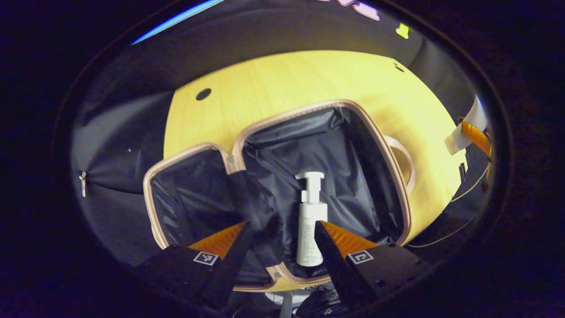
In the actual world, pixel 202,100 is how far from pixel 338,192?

The actual distance between pixel 202,100 and pixel 338,192 is close to 17.5 inches.

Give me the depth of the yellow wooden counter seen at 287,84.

From the look of it, the yellow wooden counter seen at 287,84 is 13.1 inches from the camera.

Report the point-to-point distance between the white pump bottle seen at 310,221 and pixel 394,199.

Taking depth into account, the white pump bottle seen at 310,221 and pixel 394,199 are 6.2 inches apart.

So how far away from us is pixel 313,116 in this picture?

The photo places pixel 313,116 at a depth of 9.0 inches.

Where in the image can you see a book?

This photo doesn't show any book.

